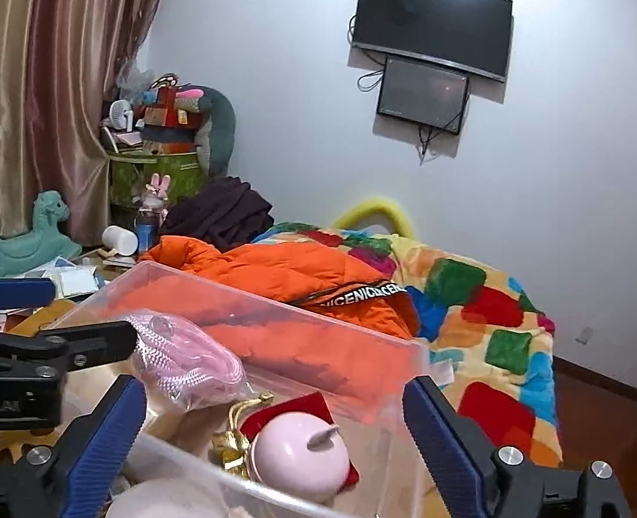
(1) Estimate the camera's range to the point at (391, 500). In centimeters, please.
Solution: 16.8cm
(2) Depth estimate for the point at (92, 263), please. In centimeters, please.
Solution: 99.9cm
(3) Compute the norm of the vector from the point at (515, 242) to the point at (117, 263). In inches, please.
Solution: 67.7in
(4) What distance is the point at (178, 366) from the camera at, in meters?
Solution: 0.203m
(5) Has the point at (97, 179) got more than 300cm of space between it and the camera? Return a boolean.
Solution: False
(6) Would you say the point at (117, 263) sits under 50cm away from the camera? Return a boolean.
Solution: False
